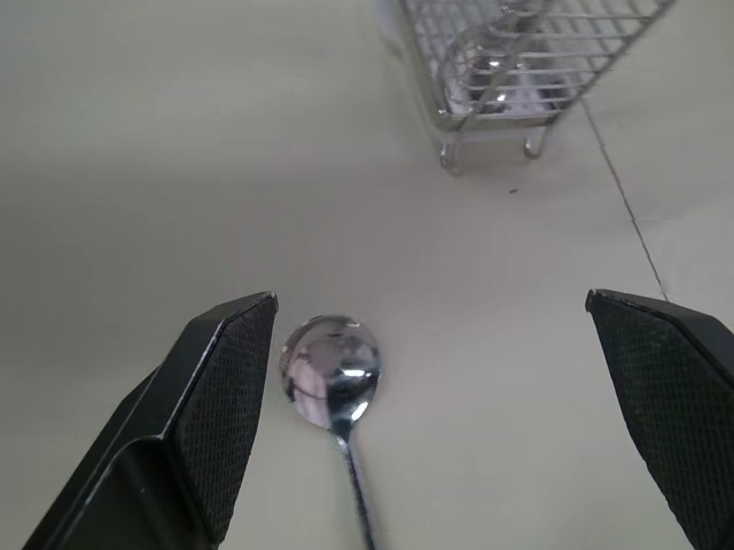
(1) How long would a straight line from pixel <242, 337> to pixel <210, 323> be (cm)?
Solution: 0.7 cm
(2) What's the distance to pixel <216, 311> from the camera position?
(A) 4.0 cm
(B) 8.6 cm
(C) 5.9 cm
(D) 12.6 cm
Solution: B
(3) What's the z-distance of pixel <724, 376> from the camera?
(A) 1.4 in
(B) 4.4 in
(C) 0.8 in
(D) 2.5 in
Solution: D
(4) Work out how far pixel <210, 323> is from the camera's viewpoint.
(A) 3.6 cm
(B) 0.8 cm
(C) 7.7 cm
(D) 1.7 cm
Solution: C
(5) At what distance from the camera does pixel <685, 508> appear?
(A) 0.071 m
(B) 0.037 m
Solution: A
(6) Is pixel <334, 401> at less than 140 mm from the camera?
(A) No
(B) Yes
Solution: A
